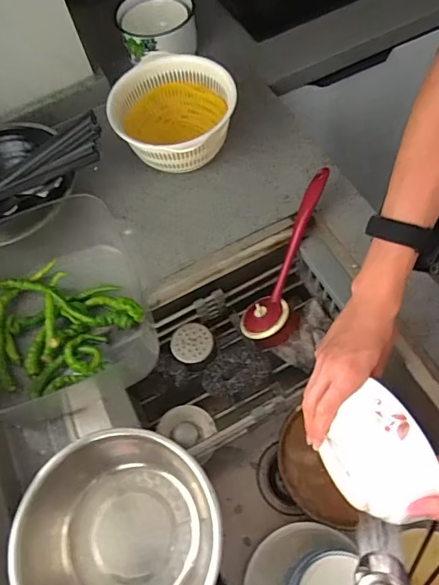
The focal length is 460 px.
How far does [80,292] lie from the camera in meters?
0.657

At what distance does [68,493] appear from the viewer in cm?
51.5

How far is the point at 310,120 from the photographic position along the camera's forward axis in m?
0.928

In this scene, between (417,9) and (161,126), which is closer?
(161,126)

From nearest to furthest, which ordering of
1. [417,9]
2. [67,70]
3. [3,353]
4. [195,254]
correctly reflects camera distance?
[3,353]
[195,254]
[67,70]
[417,9]

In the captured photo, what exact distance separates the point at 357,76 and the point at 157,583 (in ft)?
3.021

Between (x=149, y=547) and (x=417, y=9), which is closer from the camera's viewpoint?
(x=149, y=547)

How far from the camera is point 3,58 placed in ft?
2.397

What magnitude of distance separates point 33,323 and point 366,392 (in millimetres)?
458

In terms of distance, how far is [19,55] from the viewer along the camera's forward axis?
73.6cm

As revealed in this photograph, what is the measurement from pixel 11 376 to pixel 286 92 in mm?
695

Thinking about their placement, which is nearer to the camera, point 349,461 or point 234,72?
point 349,461

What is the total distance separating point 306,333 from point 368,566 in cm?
33.0

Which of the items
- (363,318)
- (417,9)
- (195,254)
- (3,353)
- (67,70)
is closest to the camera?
(363,318)

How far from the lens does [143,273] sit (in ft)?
2.209

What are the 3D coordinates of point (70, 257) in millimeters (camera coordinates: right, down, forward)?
(-223, -52, 689)

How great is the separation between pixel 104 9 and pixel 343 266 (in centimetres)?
79.6

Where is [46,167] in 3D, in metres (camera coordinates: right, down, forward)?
(-0.253, -0.183, 0.675)

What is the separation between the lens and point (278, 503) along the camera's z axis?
71.3cm

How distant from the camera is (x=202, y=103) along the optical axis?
75.2cm

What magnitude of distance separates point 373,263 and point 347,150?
55.0 centimetres

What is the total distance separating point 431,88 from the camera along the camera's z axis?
0.412 m

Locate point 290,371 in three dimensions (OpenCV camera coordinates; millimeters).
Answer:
(107, 118, 691)
